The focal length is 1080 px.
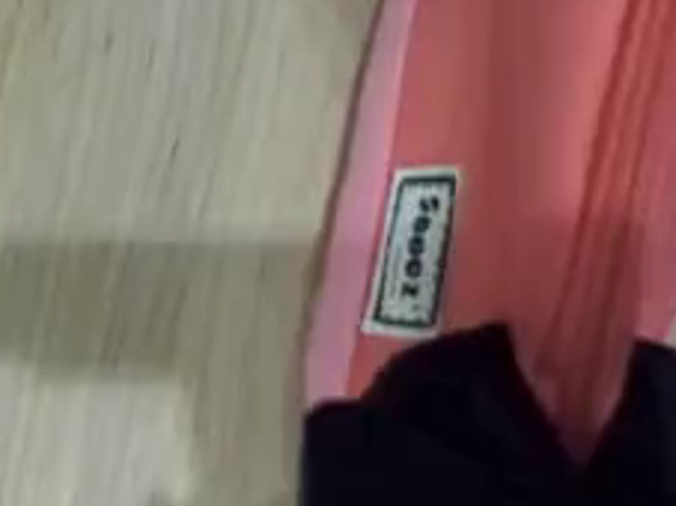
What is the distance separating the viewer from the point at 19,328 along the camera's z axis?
25.7 centimetres

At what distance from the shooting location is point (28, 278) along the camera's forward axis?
25.9cm

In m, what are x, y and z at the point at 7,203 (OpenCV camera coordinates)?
(-0.081, -0.012, 0.260)

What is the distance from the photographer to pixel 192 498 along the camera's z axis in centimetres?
25.8

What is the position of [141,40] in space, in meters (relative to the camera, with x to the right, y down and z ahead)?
(-0.049, -0.053, 0.270)

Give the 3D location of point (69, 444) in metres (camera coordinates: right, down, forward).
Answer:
(-0.064, 0.046, 0.255)

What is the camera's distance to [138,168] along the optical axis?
0.872 feet

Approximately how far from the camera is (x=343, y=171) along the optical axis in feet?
0.90

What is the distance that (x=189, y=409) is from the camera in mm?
260

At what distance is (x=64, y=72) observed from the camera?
0.27 metres

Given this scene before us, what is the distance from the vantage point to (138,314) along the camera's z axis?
0.26 metres

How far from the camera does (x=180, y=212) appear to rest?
0.27m
